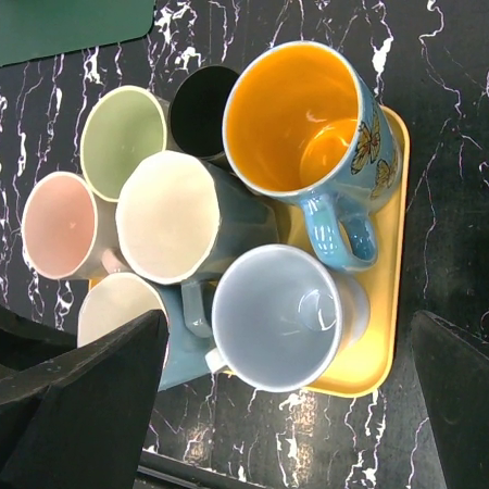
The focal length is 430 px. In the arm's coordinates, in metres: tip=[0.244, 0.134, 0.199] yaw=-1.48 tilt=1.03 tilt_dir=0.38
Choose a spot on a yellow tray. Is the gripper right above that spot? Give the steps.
Yellow tray: pixel (361, 366)
Where the gripper would land: (394, 311)
Error right in the image ≈ -0.027 m
Error up in the image ≈ -0.042 m
Image right, in the arm's axes = (cos(yaw), sin(yaw)) = (cos(-1.48), sin(-1.48)) = (0.091, -0.996)
Image up, in the arm's axes = (-sin(yaw), cos(yaw)) = (0.996, 0.091)
Move = error right · image right + error up · image up = -0.027 · (0.091, -0.996) + (-0.042) · (0.996, 0.091) = (-0.044, 0.023) m
New position = tip + move = (0.244, 0.134) + (-0.044, 0.023) = (0.200, 0.157) m
Length of the move = √((-0.044)² + 0.023²) = 0.050 m
Lined up (within 0.02 m)? 0.050 ≥ 0.02, so no
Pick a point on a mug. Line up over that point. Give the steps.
Mug: pixel (308, 140)
Where the gripper would land: (394, 311)
Error right in the image ≈ -0.059 m
Error up in the image ≈ 0.132 m
Image right, in the arm's axes = (cos(yaw), sin(yaw)) = (cos(-1.48), sin(-1.48)) = (0.091, -0.996)
Image up, in the arm's axes = (-sin(yaw), cos(yaw)) = (0.996, 0.091)
Move = error right · image right + error up · image up = -0.059 · (0.091, -0.996) + 0.132 · (0.996, 0.091) = (0.126, 0.071) m
New position = tip + move = (0.244, 0.134) + (0.126, 0.071) = (0.370, 0.205) m
Length of the move = √(0.126² + 0.071²) = 0.145 m
Lined up to begin with (within 0.02 m)? 0.145 ≥ 0.02, so no
